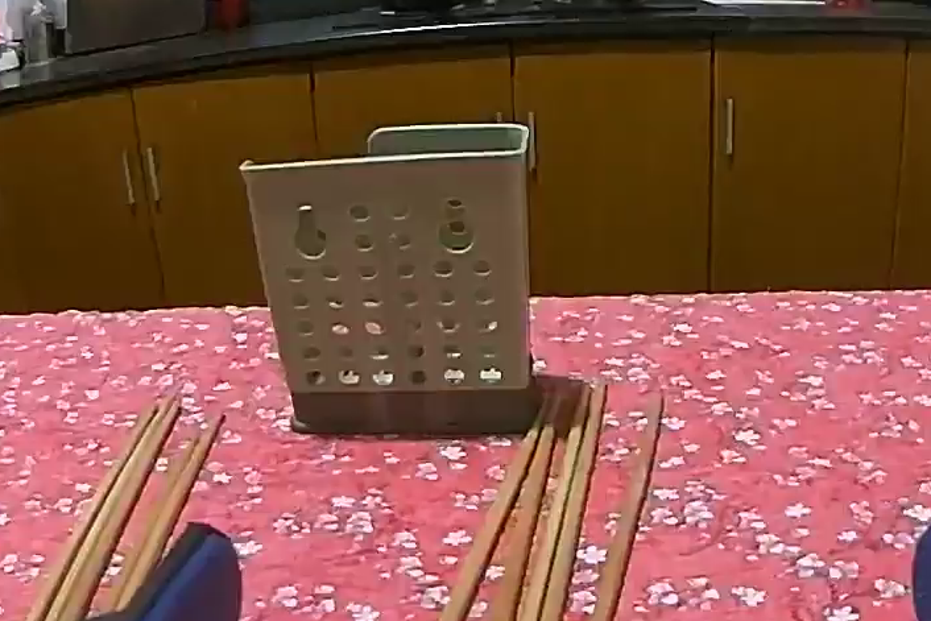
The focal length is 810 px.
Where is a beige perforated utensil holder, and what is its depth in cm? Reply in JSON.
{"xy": [389, 252], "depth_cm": 36.8}
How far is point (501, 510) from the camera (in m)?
0.34
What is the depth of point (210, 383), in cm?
45.4
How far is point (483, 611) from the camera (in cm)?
28.9
